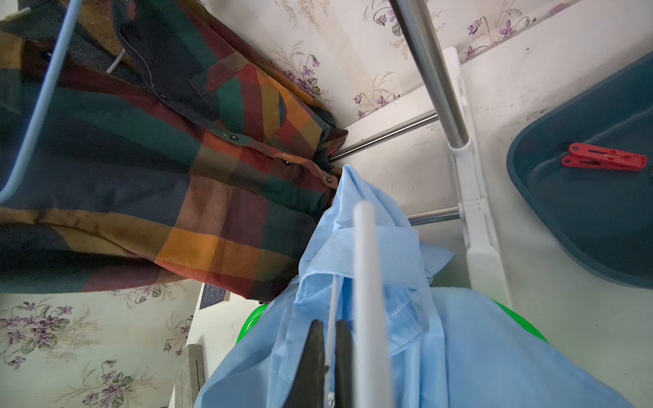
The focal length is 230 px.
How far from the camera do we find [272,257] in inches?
11.47

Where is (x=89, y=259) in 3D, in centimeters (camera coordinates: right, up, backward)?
(-21.7, -4.8, -20.7)

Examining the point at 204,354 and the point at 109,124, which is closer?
the point at 109,124

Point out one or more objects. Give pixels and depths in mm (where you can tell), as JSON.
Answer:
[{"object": "thin white hanger wire", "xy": [333, 293]}, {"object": "red clothespin", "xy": [604, 160]}, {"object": "dark blue tub", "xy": [582, 218], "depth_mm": 233}]

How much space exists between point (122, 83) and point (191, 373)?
1.794 feet

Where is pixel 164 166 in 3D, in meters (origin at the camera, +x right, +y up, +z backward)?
(-0.185, 0.039, -0.257)

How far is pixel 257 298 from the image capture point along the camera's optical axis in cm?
27.4

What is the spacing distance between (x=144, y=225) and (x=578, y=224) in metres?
0.44

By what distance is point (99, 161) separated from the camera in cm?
20.6

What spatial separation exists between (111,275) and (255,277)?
132 mm

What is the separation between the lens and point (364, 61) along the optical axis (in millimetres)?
453

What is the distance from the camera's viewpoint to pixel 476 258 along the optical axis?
0.24 meters

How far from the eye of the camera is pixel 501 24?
387 mm

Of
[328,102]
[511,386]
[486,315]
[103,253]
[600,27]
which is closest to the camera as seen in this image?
[511,386]

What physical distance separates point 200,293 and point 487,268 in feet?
2.38

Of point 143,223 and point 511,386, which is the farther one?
point 143,223

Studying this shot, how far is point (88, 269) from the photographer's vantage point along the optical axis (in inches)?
8.06

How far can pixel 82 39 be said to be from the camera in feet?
0.78
